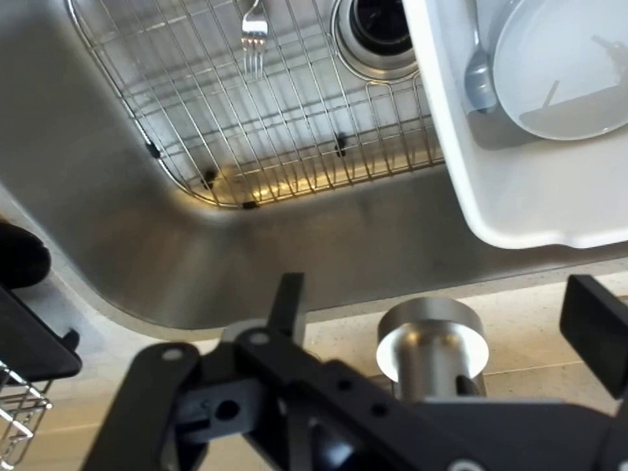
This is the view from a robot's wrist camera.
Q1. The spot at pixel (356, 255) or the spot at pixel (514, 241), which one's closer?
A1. spot at pixel (514, 241)

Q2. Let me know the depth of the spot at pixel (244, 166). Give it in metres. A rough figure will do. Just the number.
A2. 0.66

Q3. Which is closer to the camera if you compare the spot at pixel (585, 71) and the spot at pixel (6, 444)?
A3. spot at pixel (585, 71)

